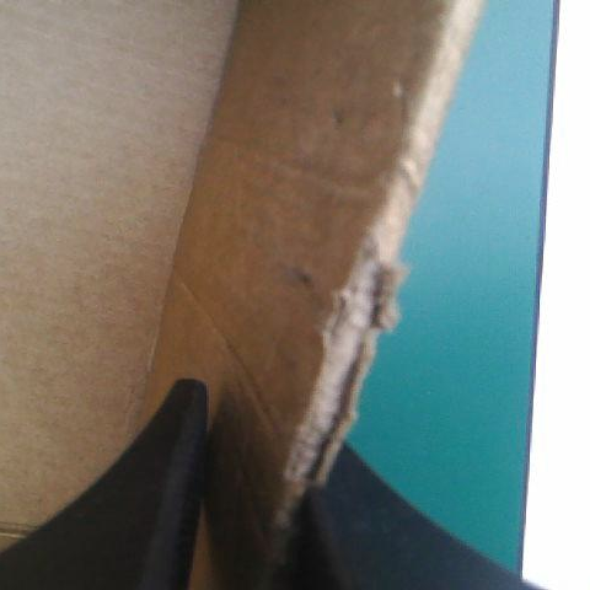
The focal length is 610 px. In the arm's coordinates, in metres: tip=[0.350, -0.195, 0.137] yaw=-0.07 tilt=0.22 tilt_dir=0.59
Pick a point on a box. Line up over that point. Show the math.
Box: pixel (38, 271)
Where the gripper would land: (239, 426)
Offset right in the picture ≈ -0.046 m
Offset up in the picture ≈ 0.018 m
Picture right, in the arm's axes = (cos(yaw), sin(yaw)) = (cos(-0.07), sin(-0.07)) = (0.998, -0.070)
Picture up, in the arm's axes = (-sin(yaw), cos(yaw)) = (0.070, 0.998)
Move = offset right × picture right + offset up × picture up = -0.046 × (0.998, -0.070) + 0.018 × (0.070, 0.998) = (-0.045, 0.021) m
Goal = tip + move = (0.350, -0.195) + (-0.045, 0.021) = (0.305, -0.174) m
Length of the move = √((-0.045)² + 0.021²) = 0.050 m
Lined up already (within 0.02 m)? 0.050 ≥ 0.02, so no
